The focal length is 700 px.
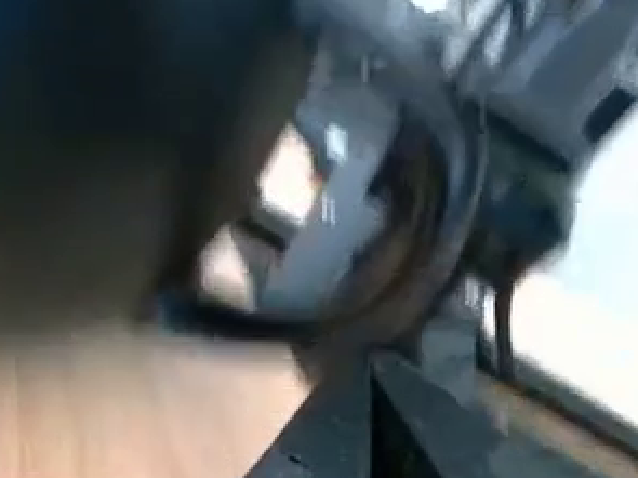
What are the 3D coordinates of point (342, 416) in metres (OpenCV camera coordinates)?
(0.003, 0.021, 0.082)

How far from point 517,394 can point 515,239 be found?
0.447 ft

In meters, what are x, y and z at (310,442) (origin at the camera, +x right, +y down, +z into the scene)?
(-0.001, 0.022, 0.075)

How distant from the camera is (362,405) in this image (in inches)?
3.37

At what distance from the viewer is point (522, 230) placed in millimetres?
315

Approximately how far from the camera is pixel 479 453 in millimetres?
73

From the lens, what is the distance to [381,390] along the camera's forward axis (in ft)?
0.299

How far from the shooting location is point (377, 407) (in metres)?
0.088

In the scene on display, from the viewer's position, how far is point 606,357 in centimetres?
51.1

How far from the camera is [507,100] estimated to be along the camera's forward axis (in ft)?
1.079

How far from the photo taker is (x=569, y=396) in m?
0.424

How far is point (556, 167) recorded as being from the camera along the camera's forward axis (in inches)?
12.53

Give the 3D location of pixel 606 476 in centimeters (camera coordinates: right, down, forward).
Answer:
(16.3, 13.6, 39.9)
